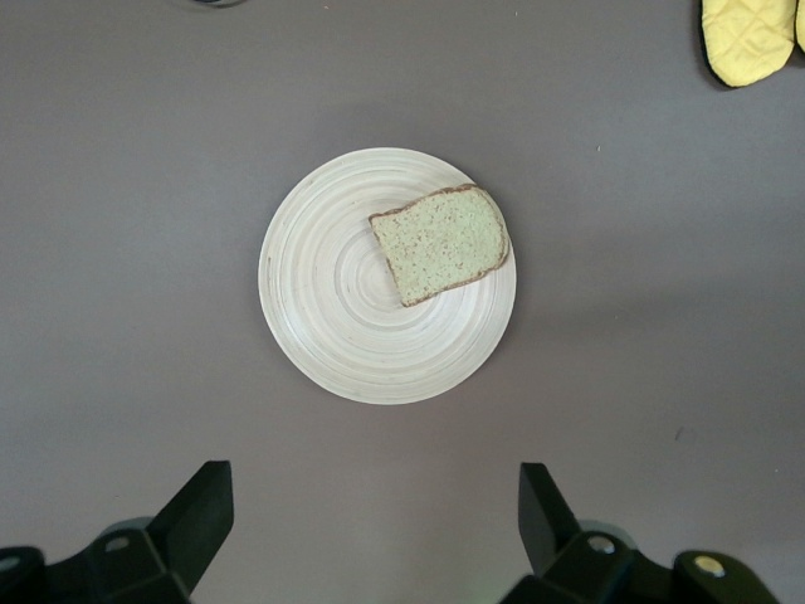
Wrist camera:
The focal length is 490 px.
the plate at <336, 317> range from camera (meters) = 0.605
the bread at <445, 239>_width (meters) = 0.141
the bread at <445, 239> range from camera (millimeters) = 556
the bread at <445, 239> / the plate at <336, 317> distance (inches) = 6.6
